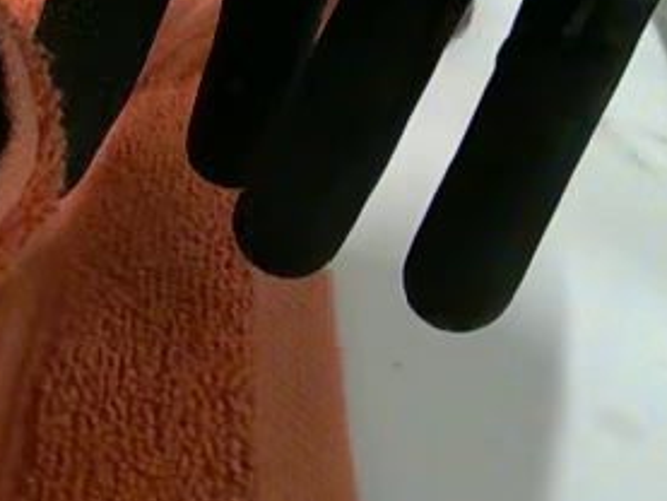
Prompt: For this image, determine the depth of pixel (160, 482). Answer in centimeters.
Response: 11.3 centimetres from the camera.

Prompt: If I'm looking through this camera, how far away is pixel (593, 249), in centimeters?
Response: About 21.0 centimetres.

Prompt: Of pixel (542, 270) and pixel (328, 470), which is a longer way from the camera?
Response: Pixel (542, 270) is farther.

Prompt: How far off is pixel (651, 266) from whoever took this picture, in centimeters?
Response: It's about 21.2 centimetres away.

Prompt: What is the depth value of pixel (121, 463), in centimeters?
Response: About 11.4 centimetres.

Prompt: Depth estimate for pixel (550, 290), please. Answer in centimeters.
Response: About 19.2 centimetres from the camera.

